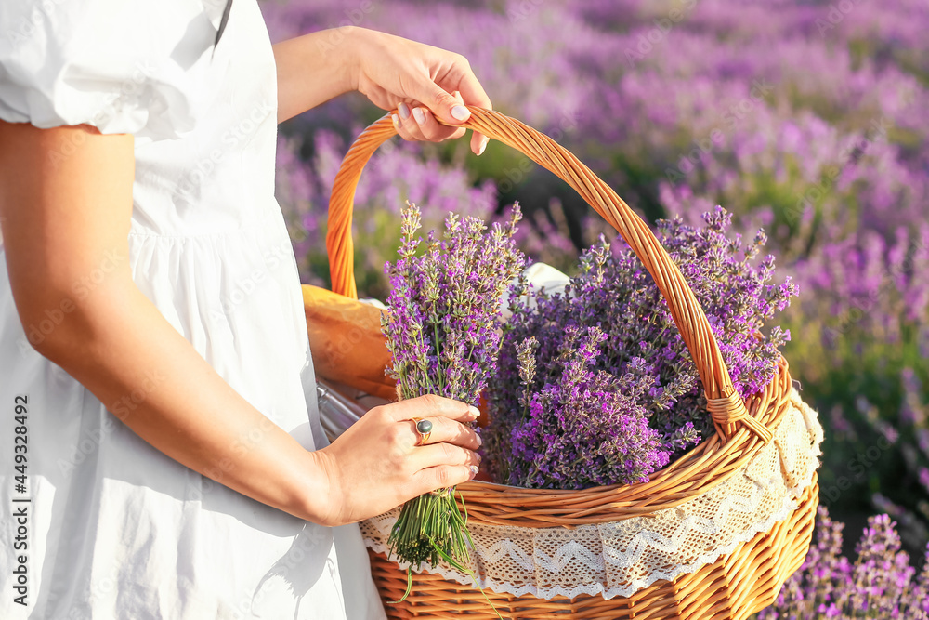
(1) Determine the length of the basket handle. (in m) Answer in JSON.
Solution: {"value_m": 0.450}
